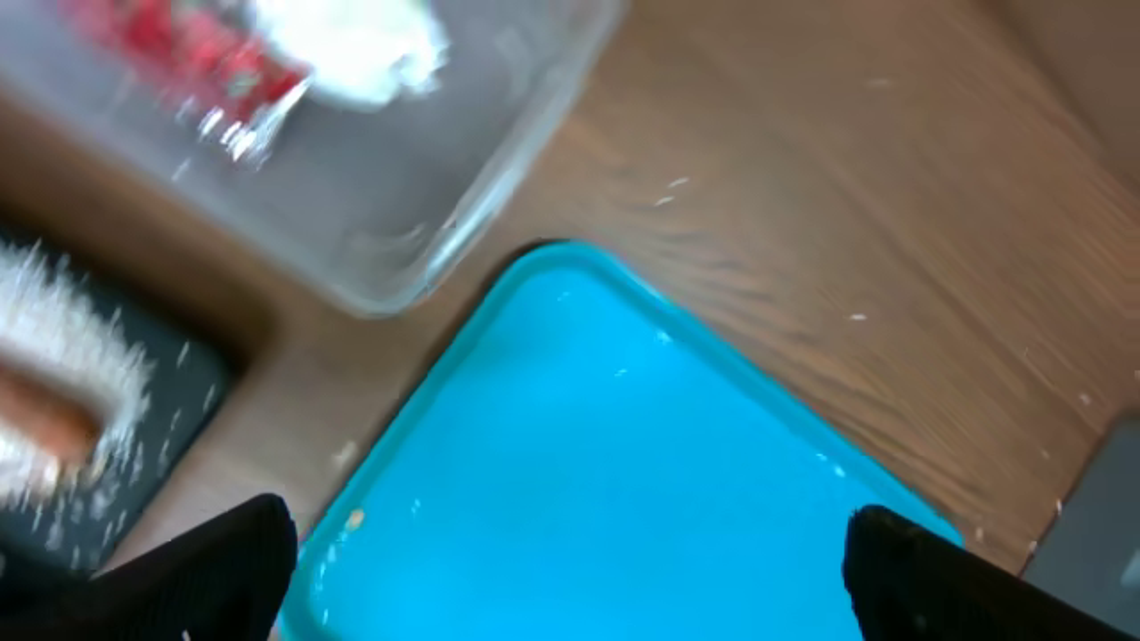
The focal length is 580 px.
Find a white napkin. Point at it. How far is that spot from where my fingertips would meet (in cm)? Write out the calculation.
Where the fingertips would meet: at (567, 528), depth ≈ 9.5 cm
White napkin: at (358, 45), depth ≈ 27.7 cm
Ahead = object depth − fingertip depth = 27.7 − 9.5 = 18.2 cm
Right of the fingertips ≈ -10.2 cm
Down from the fingertips ≈ -16.8 cm
Straight-line distance = √(ahead² + right² + down²) = √(18.2² + (-10.2)² + (-16.8)²) = 26.8 cm
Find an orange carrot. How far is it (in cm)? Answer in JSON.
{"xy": [36, 428], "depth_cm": 29.0}
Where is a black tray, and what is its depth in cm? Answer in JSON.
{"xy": [162, 419], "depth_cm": 30.9}
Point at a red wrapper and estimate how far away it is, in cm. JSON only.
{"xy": [180, 45], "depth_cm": 27.2}
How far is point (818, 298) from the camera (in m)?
0.40
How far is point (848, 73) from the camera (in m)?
0.38
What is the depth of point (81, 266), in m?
0.30
